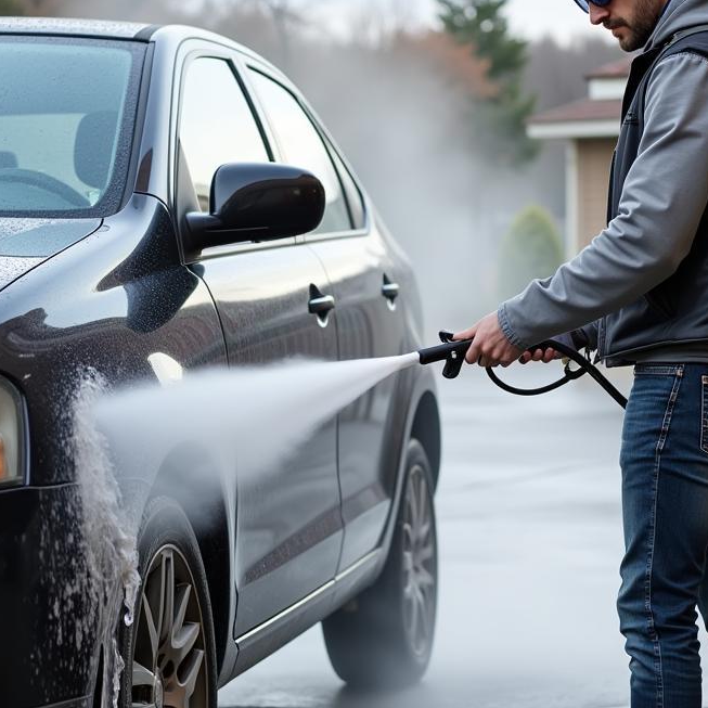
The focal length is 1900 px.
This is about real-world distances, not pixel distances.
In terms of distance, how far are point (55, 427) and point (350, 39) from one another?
7326 centimetres

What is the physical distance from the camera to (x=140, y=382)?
370cm

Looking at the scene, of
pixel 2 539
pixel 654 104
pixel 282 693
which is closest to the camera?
pixel 2 539

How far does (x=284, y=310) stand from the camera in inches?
187

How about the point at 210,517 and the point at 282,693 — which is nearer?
the point at 210,517

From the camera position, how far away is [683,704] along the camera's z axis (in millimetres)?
3848

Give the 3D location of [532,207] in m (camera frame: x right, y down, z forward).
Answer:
(3.77, -3.08, 40.07)

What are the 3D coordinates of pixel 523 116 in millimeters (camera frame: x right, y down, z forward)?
(6953, -9757, 78226)

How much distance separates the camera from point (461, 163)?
79215mm

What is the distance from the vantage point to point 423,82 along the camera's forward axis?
77.2 metres

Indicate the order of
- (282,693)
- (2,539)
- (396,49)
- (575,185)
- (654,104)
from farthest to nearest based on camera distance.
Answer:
(396,49) → (575,185) → (282,693) → (654,104) → (2,539)

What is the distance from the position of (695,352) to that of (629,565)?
458mm

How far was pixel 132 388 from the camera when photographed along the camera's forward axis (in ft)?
12.0

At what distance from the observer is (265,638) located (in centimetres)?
460

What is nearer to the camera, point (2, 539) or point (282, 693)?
point (2, 539)

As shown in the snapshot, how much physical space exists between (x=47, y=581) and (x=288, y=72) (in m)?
53.1

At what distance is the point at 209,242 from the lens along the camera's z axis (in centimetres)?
425

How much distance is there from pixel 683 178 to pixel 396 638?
2.84 m

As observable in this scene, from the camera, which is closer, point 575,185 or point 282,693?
point 282,693

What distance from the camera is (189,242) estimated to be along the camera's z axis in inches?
166

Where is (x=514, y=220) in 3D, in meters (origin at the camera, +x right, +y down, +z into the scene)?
(3.32, -2.76, 39.35)

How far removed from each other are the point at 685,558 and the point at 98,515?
1.22 m

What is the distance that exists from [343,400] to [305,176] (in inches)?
31.6
